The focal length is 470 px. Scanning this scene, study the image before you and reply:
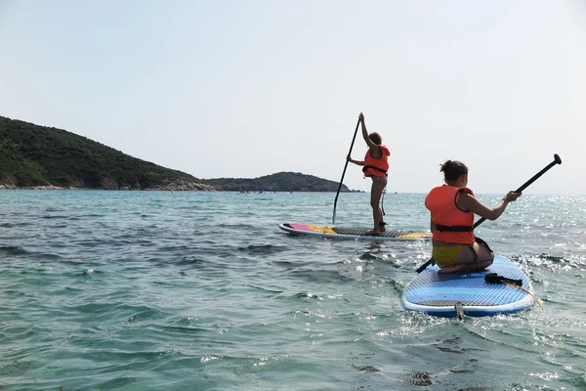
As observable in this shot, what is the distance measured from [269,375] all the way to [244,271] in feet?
16.1

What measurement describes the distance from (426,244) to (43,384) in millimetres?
10063

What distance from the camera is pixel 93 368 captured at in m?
4.13

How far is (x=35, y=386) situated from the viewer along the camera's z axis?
374cm

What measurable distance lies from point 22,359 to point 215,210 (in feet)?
82.4

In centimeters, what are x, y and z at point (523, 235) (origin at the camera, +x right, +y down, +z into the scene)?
(772, 132, 1576)

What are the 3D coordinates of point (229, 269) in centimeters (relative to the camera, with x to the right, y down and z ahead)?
(-122, 141, 901)

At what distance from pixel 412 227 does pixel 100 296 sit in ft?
47.2

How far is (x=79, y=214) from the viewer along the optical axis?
2373 centimetres

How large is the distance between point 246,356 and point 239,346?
0.29m

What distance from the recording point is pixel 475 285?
6.10m

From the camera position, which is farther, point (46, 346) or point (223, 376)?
point (46, 346)

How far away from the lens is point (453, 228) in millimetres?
6523

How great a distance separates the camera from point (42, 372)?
4016mm

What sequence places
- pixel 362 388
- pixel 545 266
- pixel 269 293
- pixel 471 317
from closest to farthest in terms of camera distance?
pixel 362 388 → pixel 471 317 → pixel 269 293 → pixel 545 266

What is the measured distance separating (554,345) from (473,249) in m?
2.17

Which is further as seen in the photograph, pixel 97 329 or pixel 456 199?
pixel 456 199

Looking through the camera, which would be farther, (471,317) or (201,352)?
(471,317)

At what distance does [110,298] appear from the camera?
6.56m

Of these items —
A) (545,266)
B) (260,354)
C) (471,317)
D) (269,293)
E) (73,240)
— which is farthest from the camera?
(73,240)

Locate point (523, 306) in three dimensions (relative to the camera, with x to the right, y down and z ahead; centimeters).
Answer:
(279, 135, 572)

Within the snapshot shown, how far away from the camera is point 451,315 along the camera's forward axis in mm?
5504

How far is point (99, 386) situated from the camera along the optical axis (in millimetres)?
3748
